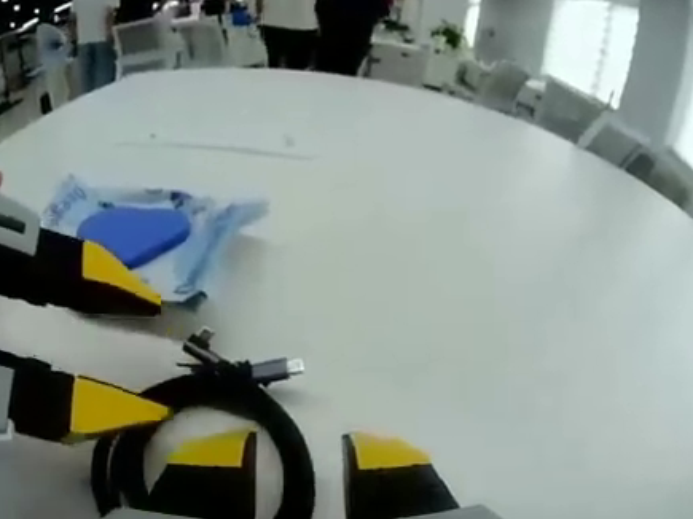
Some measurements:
### Camera-to-tabletop seen at (544, 277) range?
[A] 26.9 centimetres
[B] 47.2 centimetres
A

### Depth reading at the packet seen at (147, 233)?
[A] 21.1 centimetres
[B] 39.0 centimetres
A

### What's the range from the camera to the point at (351, 387)?
[A] 5.9 centimetres
[B] 10.0 centimetres
[C] 28.3 centimetres
[D] 16.8 centimetres
D

### Find the distance between the packet seen at (147, 233) and the tabletop seen at (544, 277).
[A] 32.8 centimetres
[B] 63.5 centimetres
[C] 8.7 centimetres
[D] 16.9 centimetres
A

### What's the additional depth of the point at (246, 266) compared with the point at (516, 421)?
[A] 6.3 centimetres
[B] 10.7 centimetres
A

